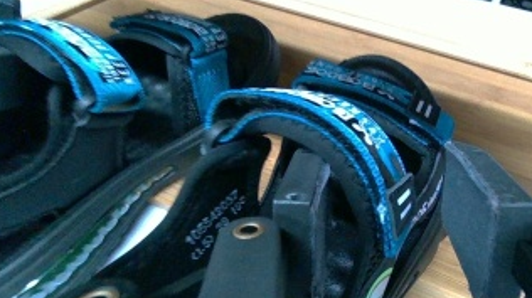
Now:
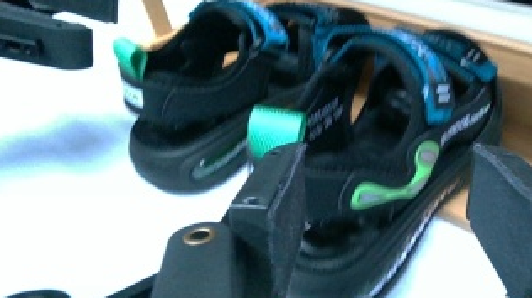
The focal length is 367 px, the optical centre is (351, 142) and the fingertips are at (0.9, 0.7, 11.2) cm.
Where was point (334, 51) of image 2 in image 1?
[225, 126]
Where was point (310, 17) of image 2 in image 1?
[181, 44]
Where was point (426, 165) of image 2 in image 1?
out of view
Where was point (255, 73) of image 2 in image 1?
[92, 144]
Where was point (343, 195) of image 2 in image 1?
out of view
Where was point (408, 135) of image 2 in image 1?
[358, 281]
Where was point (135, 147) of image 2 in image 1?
out of view
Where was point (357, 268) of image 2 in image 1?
out of view
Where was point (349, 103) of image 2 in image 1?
[254, 186]
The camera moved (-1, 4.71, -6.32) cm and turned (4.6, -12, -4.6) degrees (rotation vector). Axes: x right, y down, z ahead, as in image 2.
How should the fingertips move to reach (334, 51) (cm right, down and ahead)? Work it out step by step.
Same point in image 1: (225, 126)
Lens distortion: small
Corrected for the turn = (225, 126) rotated by (-4.6, 12, 4.6) degrees = (307, 149)
Parallax in y = 149 − 51 = 98 px
Pixels from centre = 149 − 142 = 7 px
Depth = (focal length × move down − pixels from centre × move ahead) / parallax = (367 × 4.71 − 7 × (-6.32)) / 98 = (1728.57 − (-44.24)) / 98 = 1772.81 / 98 = 18.1 cm
Right of the camera = (x − centre x) × depth / focal length = (334 − 351) × 18.1 / 367 = -0.8 cm
Down from the camera = (y − centre y) × depth / focal length = (51 − 142) × 18.1 / 367 = -4.5 cm
Offset = (right, down, depth) − fingertips = (-0.8, -4.5, 18.1) − (0.9, 0.7, 11.2) = (-1.7, -5.2, 6.9) cm
Between the fingers? no
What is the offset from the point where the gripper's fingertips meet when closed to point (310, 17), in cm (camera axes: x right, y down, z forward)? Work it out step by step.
Same point in image 1: (181, 44)
Lens distortion: small
Corrected for the turn = (181, 44) rotated by (-4.6, 12, 4.6) degrees = (276, 71)
Parallax in y = 71 − 17 = 54 px
Pixels from centre = 71 − 142 = -71 px
Depth = (focal length × move down − pixels from centre × move ahead) / parallax = (367 × 4.71 − (-71) × (-6.32)) / 54 = (1728.57 − 448.72) / 54 = 1279.85 / 54 = 23.7 cm
Right of the camera = (x − centre x) × depth / focal length = (310 − 351) × 23.7 / 367 = -2.6 cm
Down from the camera = (y − centre y) × depth / focal length = (17 − 142) × 23.7 / 367 = -8.1 cm
Offset = (right, down, depth) − fingertips = (-2.6, -8.1, 23.7) − (0.9, 0.7, 11.2) = (-3.5, -8.8, 12.5) cm
Between the fingers? no
